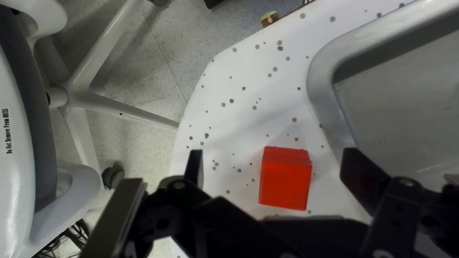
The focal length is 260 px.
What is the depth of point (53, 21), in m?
0.40
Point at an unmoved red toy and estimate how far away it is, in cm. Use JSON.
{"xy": [284, 184], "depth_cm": 15.1}
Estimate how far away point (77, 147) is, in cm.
70.8
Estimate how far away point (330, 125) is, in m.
0.16
